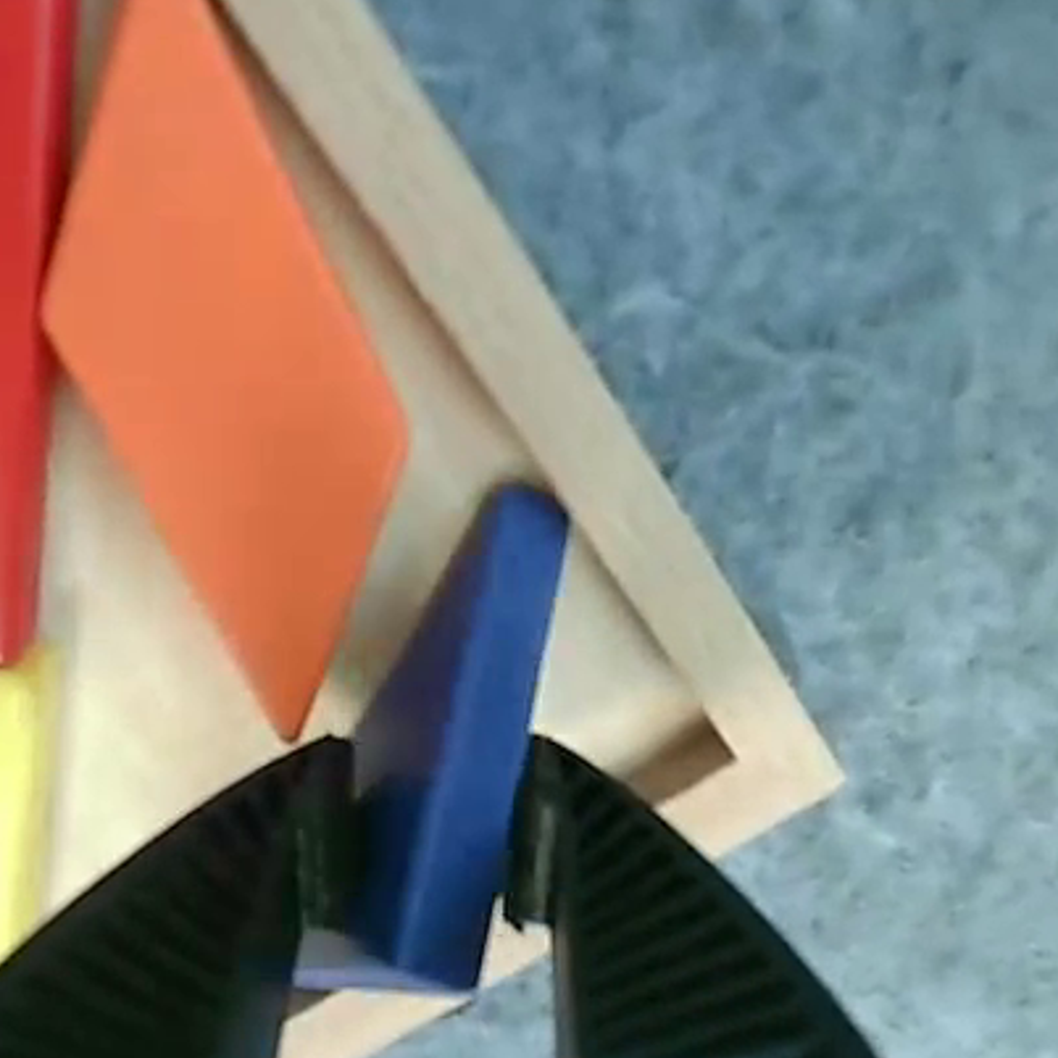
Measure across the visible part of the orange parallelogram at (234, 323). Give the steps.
Physical size ≈ 2.5 cm
Edge pixels: (83, 392), (337, 277)
Size in pixels = √((337 − 83)² + (392 − 277)²) = 279 px
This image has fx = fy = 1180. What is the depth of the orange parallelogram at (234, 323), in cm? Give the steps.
Depth = focal length × physical size ÷ size in pixels = 1180 × 2.5 ÷ 279 = 10.6 cm
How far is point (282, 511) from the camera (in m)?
0.112
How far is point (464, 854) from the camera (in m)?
0.107
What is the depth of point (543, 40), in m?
0.107
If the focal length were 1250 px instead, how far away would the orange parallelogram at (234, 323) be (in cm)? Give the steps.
Depth = focal length × physical size ÷ size in pixels = 1250 × 2.5 ÷ 279 = 11.2 cm
